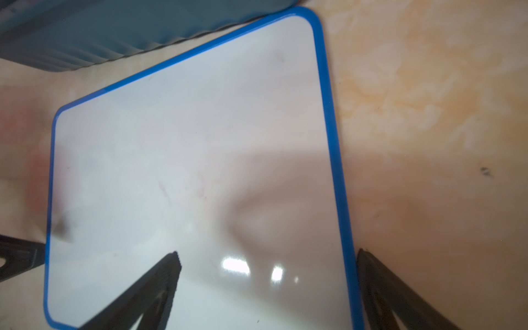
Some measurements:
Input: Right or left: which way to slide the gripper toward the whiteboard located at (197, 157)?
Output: Left
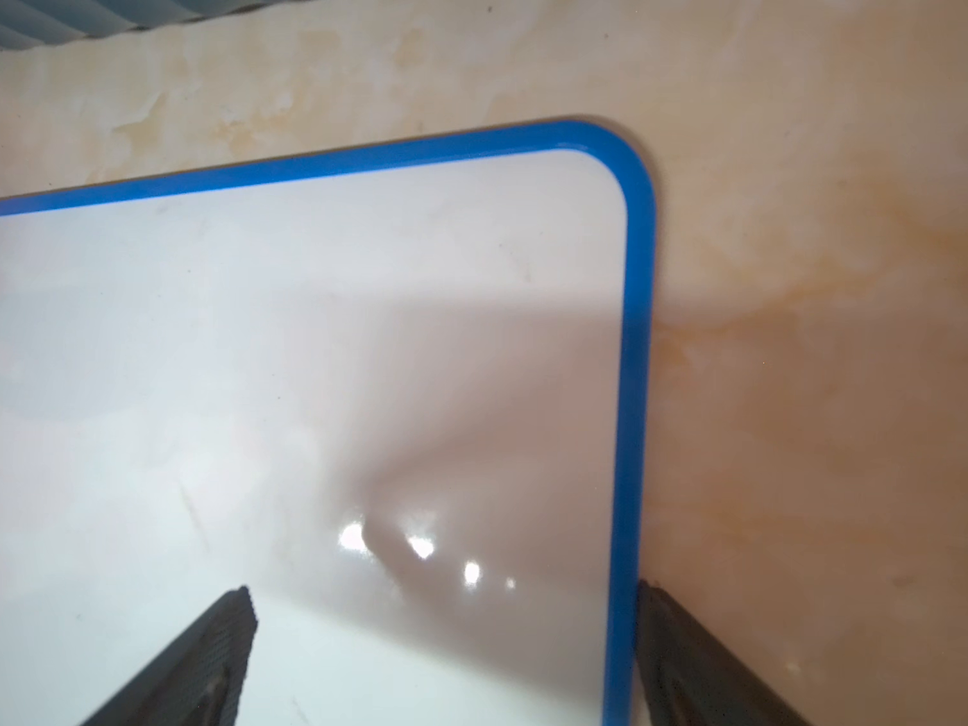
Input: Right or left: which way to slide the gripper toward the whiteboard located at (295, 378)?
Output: Left
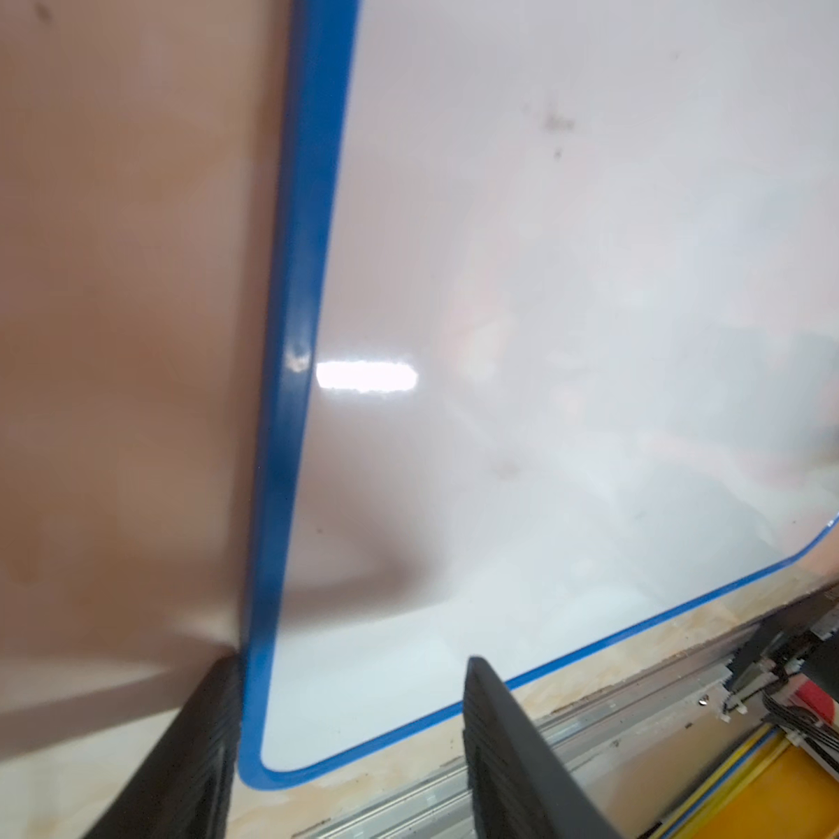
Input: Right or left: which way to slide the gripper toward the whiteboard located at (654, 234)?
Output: Right
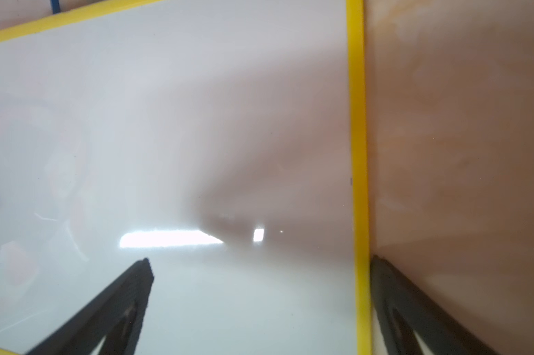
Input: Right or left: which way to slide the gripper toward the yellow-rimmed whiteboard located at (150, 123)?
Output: Left
